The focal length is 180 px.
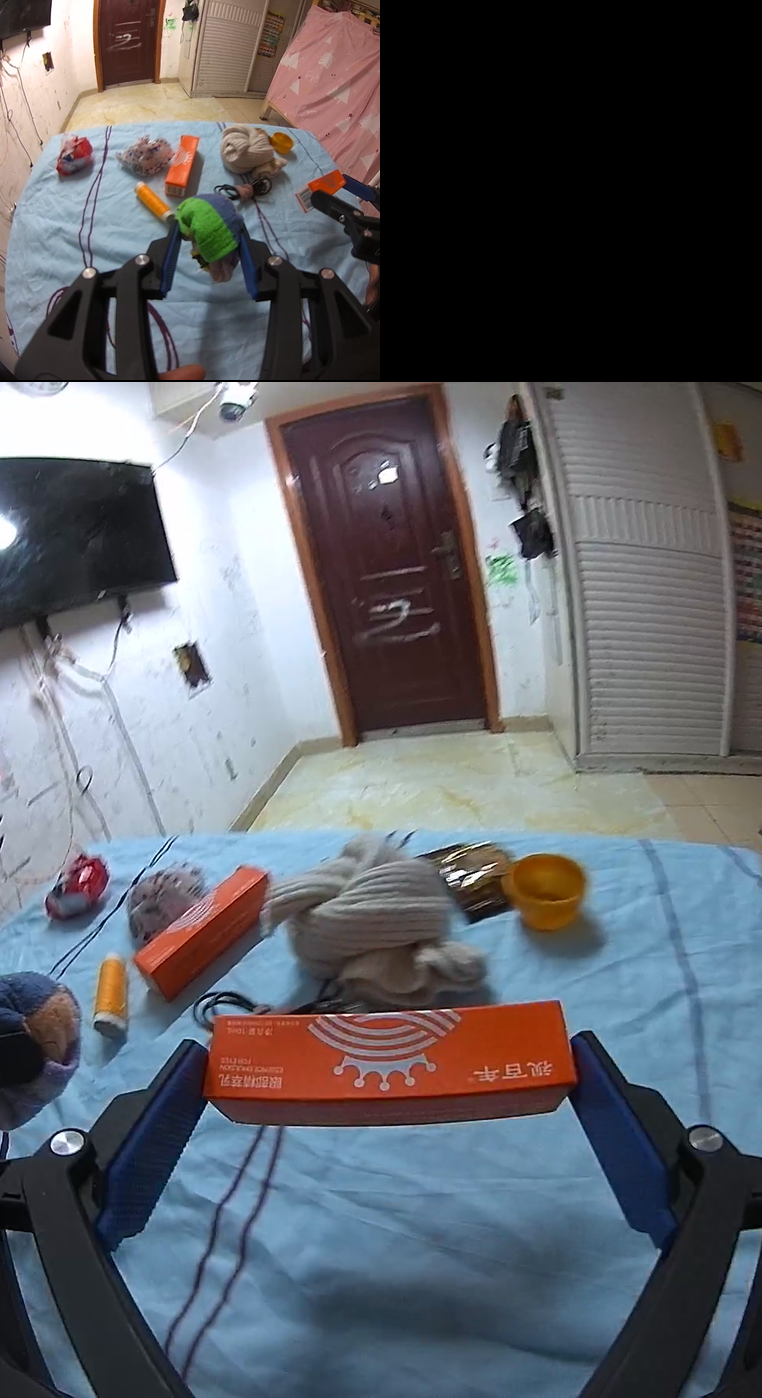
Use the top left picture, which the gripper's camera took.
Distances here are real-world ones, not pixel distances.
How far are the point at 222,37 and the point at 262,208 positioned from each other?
6.798ft

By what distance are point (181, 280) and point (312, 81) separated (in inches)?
67.55

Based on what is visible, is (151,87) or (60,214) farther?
(151,87)

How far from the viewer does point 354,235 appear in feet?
0.28

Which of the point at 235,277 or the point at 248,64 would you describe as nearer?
the point at 235,277

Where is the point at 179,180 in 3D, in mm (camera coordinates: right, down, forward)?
(-11, -11, 204)

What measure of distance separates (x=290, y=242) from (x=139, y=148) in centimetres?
22.0

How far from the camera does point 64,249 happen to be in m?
0.16

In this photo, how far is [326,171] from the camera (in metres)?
0.27

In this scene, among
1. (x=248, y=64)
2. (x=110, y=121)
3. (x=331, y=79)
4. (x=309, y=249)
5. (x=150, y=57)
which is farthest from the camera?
(x=150, y=57)

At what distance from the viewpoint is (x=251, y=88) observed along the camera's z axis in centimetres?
209.8

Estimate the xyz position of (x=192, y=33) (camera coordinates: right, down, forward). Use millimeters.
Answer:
(-21, -1682, 1409)

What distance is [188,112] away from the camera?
177.4 cm

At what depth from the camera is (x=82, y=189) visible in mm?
211

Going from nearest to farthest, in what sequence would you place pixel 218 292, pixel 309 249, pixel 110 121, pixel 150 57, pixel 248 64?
1. pixel 218 292
2. pixel 309 249
3. pixel 110 121
4. pixel 248 64
5. pixel 150 57

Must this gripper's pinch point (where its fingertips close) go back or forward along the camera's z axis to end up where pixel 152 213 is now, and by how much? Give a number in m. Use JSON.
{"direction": "forward", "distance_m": 0.069}

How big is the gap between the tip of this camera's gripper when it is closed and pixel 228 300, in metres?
0.08

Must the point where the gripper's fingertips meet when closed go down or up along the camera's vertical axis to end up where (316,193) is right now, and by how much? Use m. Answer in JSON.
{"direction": "up", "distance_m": 0.027}

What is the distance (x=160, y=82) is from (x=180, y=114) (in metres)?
0.99

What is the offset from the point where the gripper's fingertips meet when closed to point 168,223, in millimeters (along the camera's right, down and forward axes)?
(-36, 5, 62)

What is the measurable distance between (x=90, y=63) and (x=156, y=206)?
2.58m

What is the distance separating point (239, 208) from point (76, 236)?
0.646 ft

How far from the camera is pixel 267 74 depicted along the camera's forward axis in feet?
6.40

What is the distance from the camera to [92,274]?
66 mm

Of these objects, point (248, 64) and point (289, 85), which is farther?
point (248, 64)

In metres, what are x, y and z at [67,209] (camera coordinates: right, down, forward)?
(-0.156, 0.025, 0.191)

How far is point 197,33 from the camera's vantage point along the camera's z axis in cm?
134.0
